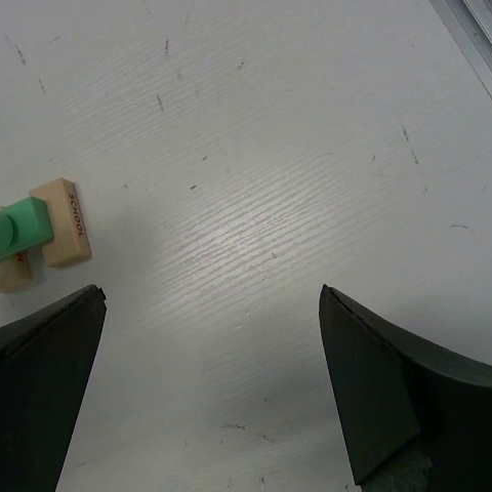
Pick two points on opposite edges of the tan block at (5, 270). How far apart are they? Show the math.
Actual size ≈ 2.3 cm
Opposite edges: (2, 260), (12, 290)
Size in the image = sqrt((12 - 2)^2 + (290 - 260)^2) = 32 px
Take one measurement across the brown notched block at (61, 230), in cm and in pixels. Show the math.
Actual size ≈ 6.1 cm
Opposite edges: (50, 183), (69, 264)
Size in the image = sqrt((69 - 50)^2 + (264 - 183)^2) = 83 px
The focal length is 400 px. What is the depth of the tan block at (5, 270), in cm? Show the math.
Distance = focal length * actual size / size in the image = 400 * 2.3 / 32 = 28.7 cm
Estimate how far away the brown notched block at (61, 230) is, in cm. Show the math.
Distance = focal length * actual size / size in the image = 400 * 6.1 / 83 = 29.4 cm
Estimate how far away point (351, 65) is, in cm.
26.2
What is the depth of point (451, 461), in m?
0.066
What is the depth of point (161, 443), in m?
0.268
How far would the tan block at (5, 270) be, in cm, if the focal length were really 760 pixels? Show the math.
Distance = focal length * actual size / size in the image = 760 * 2.3 / 32 = 54.6 cm
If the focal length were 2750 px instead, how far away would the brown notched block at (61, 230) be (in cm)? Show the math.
Distance = focal length * actual size / size in the image = 2750 * 6.1 / 83 = 202.1 cm
